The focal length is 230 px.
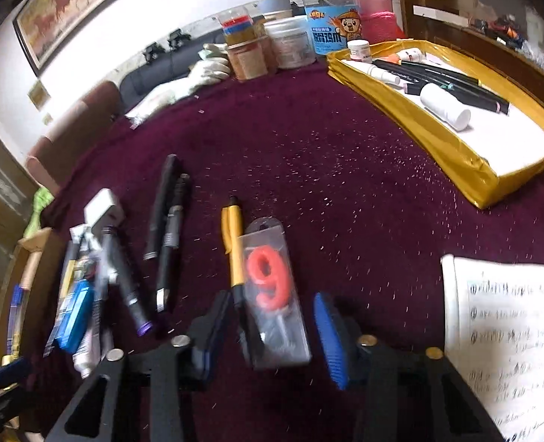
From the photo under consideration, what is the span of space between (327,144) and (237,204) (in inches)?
4.11

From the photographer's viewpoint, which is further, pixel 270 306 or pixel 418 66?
pixel 418 66

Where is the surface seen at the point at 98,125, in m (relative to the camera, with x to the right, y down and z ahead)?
(-1.231, -0.700, 1.190)

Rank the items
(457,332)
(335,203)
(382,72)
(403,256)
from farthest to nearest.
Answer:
1. (382,72)
2. (335,203)
3. (403,256)
4. (457,332)

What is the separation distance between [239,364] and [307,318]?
0.163 ft

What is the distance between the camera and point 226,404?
0.102 meters

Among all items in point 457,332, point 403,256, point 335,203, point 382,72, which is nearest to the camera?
point 457,332

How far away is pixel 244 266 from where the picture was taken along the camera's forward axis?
0.144 meters

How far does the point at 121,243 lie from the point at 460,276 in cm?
28.2

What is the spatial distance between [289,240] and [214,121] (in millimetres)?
239

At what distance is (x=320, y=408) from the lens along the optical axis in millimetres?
90

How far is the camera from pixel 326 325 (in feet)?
0.284

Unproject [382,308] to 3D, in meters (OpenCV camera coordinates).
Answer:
(0.064, 0.050, 0.115)

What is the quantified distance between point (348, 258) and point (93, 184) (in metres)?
0.442

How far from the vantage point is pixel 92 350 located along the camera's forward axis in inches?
4.91

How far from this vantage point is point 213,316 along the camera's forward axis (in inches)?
3.49

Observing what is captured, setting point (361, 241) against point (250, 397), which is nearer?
point (250, 397)

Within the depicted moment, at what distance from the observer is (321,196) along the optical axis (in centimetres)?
17.5

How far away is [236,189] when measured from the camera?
206 mm

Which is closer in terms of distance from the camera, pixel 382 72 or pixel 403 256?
pixel 403 256

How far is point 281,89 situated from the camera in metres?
0.320

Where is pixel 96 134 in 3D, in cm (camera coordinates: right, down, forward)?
(-122.3, -62.8, 118.1)

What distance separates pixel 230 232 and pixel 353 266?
0.293 feet
